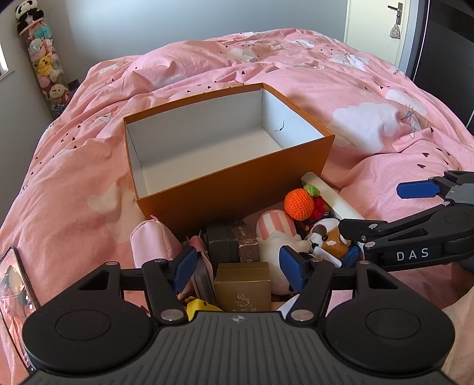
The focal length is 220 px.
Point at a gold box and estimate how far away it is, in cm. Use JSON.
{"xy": [243, 290], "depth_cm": 21.2}
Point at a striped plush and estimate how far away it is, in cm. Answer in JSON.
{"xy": [275, 228], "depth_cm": 27.4}
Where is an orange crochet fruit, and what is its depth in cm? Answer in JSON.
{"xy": [299, 204], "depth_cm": 27.4}
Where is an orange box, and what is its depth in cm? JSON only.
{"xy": [237, 189], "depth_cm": 28.7}
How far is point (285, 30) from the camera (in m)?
1.090
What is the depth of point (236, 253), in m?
0.252
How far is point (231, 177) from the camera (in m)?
0.265
